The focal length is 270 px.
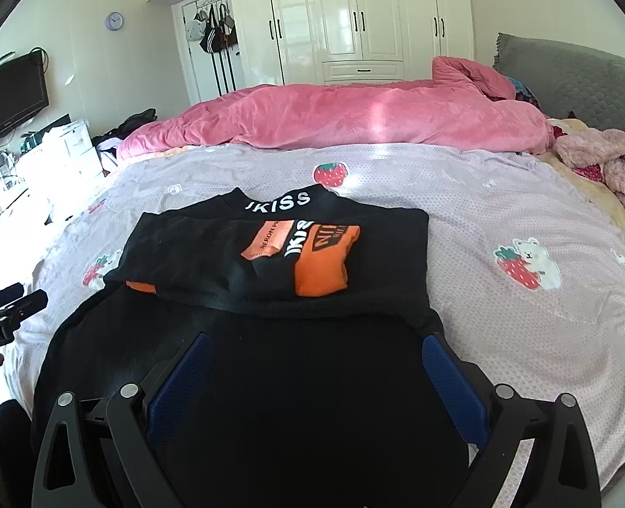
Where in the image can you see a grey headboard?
(586, 86)

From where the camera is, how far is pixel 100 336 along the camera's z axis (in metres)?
0.205

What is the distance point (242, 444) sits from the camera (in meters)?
0.133

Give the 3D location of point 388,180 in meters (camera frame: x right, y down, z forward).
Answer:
(0.115, -0.112, 0.378)

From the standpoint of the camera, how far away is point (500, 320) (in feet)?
0.609

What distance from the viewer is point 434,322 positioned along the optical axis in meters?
0.181

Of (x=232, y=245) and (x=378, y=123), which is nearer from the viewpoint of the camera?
(x=232, y=245)

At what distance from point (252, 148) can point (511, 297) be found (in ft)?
1.885

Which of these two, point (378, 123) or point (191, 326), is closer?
point (191, 326)

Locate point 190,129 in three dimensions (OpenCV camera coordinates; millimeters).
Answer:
(-393, -403, 719)

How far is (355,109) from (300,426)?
0.515 metres

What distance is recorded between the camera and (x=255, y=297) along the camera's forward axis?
231 millimetres

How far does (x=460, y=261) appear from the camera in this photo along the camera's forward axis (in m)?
0.250

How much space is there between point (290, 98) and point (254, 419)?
620 millimetres

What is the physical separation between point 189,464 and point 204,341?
11.0cm

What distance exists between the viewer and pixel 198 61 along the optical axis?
8.106 ft

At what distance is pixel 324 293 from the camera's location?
0.743 ft

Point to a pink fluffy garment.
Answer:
(621, 168)

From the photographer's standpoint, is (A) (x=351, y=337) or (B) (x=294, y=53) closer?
(A) (x=351, y=337)
